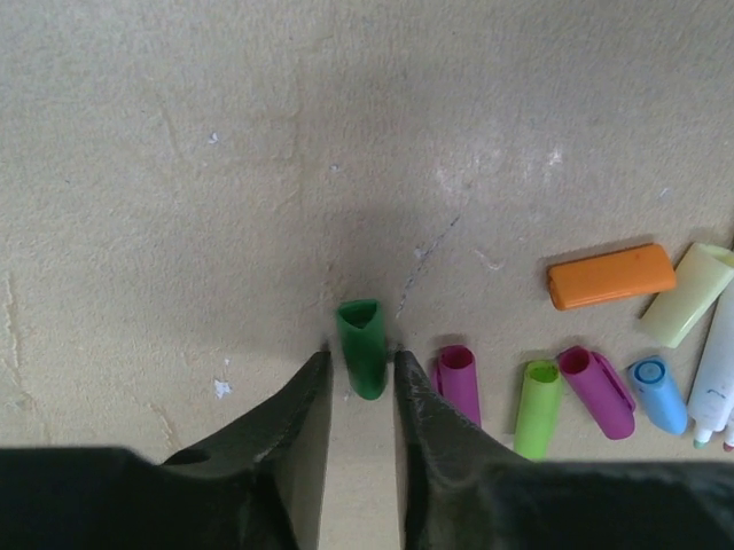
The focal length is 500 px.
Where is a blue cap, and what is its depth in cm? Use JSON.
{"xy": [654, 383], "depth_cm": 15.6}
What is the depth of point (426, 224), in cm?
12.5
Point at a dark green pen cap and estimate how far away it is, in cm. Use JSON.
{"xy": [359, 314], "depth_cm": 13.8}
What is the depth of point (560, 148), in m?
0.115
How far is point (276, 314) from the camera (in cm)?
14.0
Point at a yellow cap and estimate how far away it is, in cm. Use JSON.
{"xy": [708, 266], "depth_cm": 13.0}
